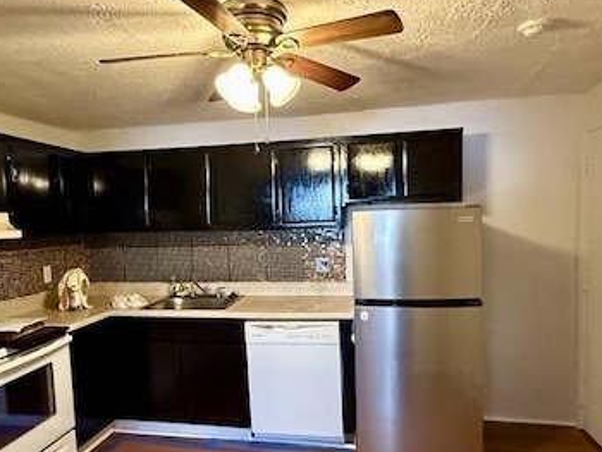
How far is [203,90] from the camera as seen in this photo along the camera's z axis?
9.11ft

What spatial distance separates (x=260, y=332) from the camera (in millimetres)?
3085

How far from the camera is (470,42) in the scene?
7.35 feet

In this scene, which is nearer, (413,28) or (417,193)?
(413,28)

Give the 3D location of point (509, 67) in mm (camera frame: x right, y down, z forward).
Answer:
(1101, -831, 2652)

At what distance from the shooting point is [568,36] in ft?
7.33

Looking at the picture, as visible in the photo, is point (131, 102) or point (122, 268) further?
point (122, 268)

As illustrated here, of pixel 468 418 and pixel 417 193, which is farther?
pixel 417 193

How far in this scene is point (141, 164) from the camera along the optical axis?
356 centimetres

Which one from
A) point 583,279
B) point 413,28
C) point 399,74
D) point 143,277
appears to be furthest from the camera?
point 143,277

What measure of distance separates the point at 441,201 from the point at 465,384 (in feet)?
3.87

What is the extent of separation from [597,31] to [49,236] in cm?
354

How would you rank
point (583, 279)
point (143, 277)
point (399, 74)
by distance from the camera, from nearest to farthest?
point (399, 74) → point (583, 279) → point (143, 277)

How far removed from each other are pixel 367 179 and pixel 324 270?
794 millimetres

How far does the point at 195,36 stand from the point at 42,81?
1.07 meters

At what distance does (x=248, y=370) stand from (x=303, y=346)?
42 centimetres

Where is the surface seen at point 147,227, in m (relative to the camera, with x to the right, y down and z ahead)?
(-1.17, 0.02, 3.58)

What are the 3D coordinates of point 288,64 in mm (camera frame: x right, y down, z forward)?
(-53, -607, 1856)

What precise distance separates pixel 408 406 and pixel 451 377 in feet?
0.97

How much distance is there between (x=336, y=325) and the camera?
3.01m

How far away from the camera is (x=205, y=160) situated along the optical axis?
11.5 feet

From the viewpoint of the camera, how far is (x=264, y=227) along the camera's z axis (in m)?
3.45

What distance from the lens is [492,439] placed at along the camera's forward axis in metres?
3.16
